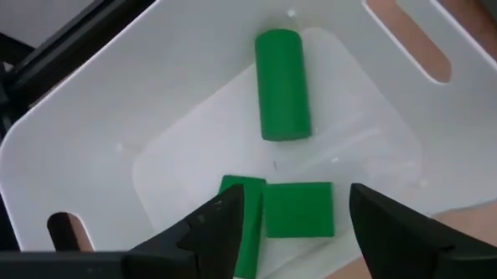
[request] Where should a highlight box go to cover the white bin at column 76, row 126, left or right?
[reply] left
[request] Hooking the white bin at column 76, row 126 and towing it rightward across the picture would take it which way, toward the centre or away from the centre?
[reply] toward the centre
